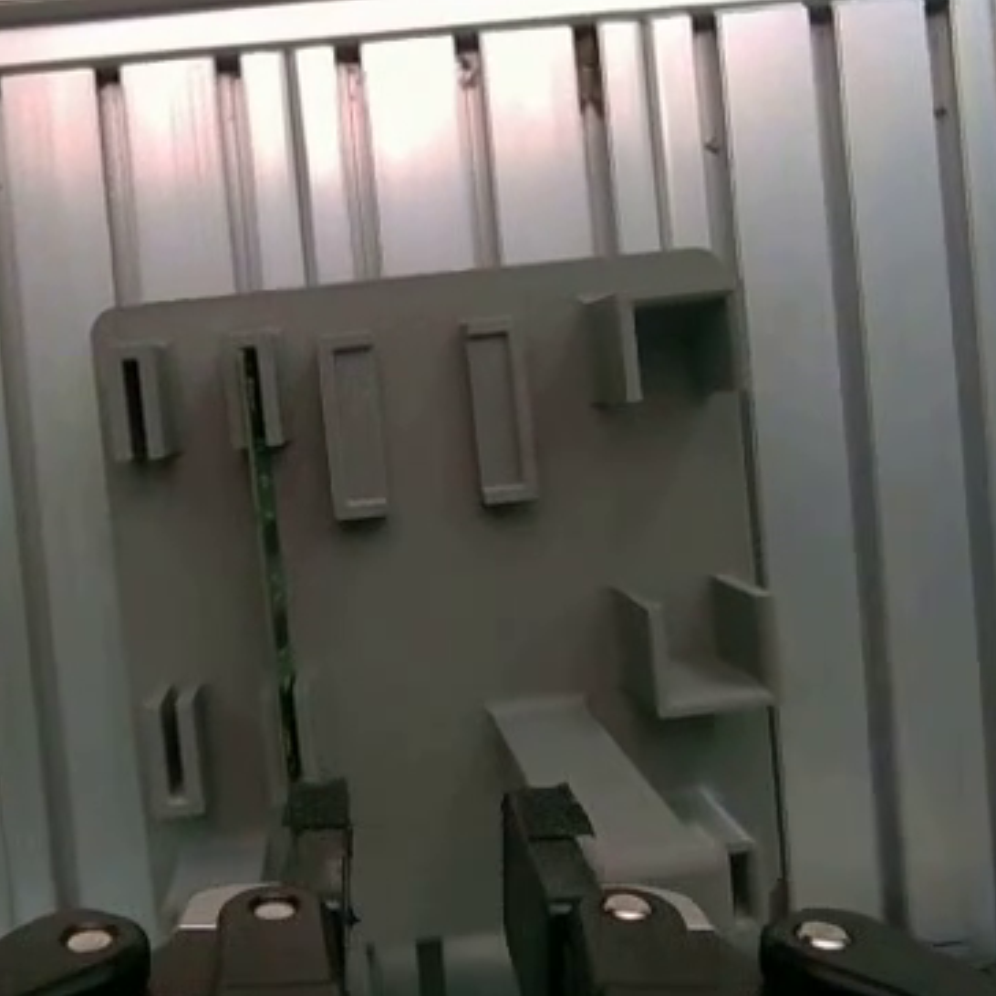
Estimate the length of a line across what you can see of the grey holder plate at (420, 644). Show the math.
Physical span ≈ 21.6 cm
Edges: (412, 280), (477, 931)
Apparent span = sqrt((477 - 412)^2 + (931 - 280)^2) = 654 px
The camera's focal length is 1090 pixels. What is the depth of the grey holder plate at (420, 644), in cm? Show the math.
Depth = focal length * physical span / apparent span = 1090 * 21.6 / 654 = 36.0 cm
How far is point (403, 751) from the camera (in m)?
0.355
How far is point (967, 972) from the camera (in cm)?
10.4
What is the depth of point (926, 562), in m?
0.363
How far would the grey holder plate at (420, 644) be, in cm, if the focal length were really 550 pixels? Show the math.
Depth = focal length * physical span / apparent span = 550 * 21.6 / 654 = 18.2 cm
